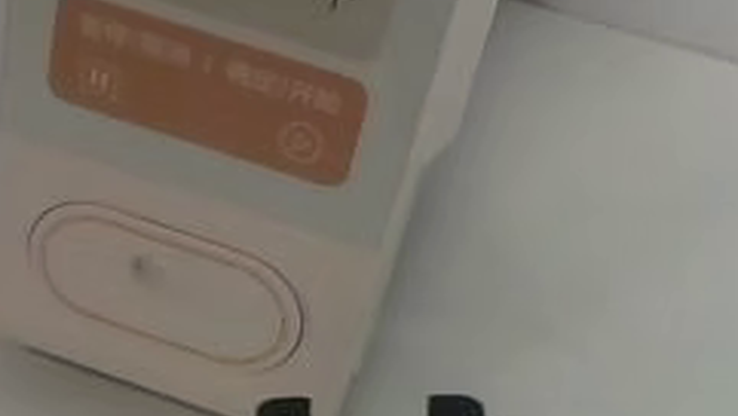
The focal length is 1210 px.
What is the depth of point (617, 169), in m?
0.405
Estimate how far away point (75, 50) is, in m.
0.222
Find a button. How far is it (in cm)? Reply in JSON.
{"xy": [139, 276], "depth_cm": 24.1}
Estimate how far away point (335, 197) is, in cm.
22.2
